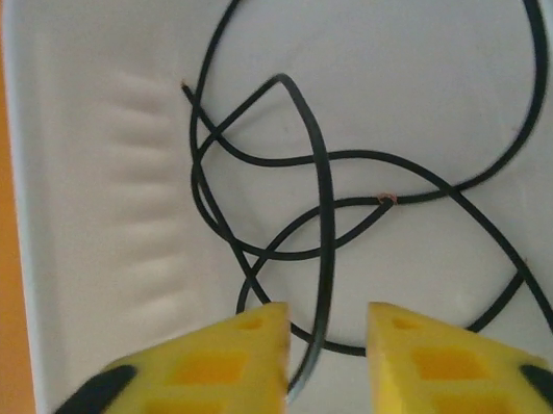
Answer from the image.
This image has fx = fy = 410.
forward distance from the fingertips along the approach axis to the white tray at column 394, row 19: 9 cm
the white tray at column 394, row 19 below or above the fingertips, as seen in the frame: above
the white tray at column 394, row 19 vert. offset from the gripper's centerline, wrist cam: up 6 cm
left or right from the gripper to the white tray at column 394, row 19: right
